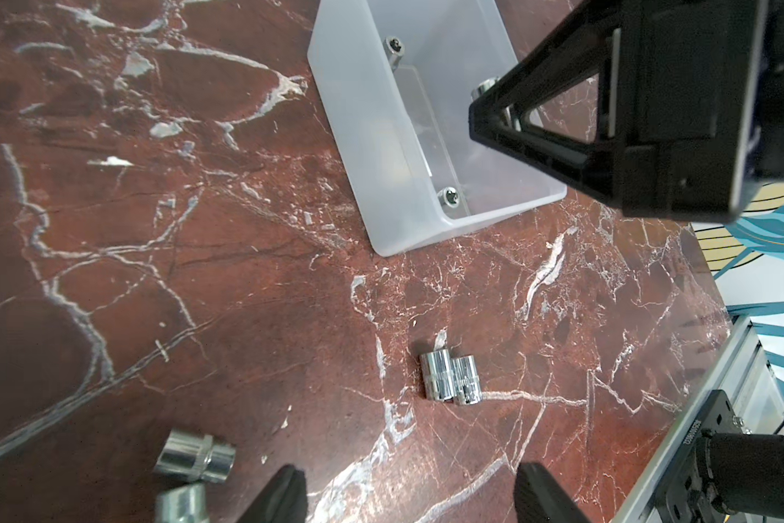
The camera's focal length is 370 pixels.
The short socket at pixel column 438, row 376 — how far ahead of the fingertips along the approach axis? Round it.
10 centimeters
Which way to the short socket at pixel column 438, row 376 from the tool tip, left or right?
Right
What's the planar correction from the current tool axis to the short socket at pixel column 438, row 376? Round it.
Right 2 centimeters; down 6 centimeters
